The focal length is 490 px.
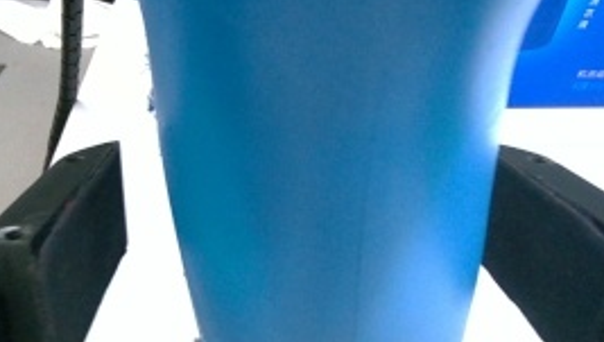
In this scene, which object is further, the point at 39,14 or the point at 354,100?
the point at 39,14

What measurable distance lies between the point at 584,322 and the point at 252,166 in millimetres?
53

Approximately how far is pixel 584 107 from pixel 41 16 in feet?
5.871

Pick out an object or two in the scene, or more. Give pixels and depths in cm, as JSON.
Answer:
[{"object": "blue bottle", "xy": [340, 121], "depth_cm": 6.5}]

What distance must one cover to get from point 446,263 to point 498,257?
29mm

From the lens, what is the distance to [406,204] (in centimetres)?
6.3

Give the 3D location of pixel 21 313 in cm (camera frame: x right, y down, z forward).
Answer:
(-3.8, 1.9, 6.4)

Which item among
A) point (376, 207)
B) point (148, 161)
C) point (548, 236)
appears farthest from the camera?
point (148, 161)

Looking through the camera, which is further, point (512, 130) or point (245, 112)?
point (512, 130)

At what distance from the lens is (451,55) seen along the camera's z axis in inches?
2.51

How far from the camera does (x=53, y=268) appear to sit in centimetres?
6.6

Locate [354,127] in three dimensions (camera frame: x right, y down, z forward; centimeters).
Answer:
(0.7, -0.6, 6.5)

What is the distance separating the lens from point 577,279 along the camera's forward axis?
0.076 meters

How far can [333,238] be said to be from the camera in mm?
64

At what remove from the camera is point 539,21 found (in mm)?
306

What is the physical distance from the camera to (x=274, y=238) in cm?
6.4

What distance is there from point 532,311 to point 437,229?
1.30 inches

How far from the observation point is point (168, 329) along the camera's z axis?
20.5 centimetres
